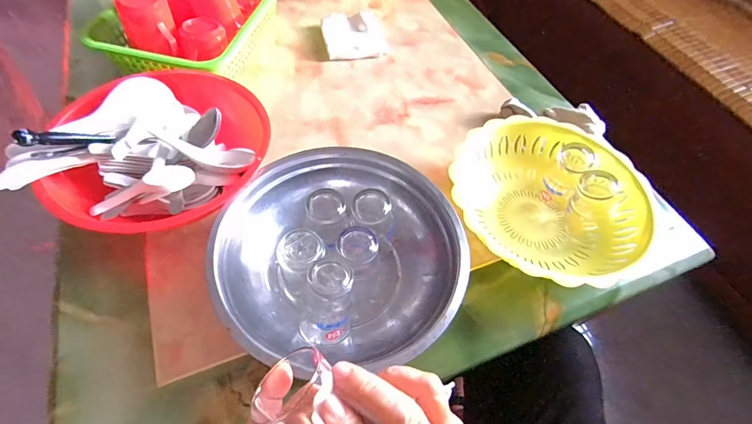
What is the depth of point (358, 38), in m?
0.695
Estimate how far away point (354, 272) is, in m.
0.388
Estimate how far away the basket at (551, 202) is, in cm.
48.2
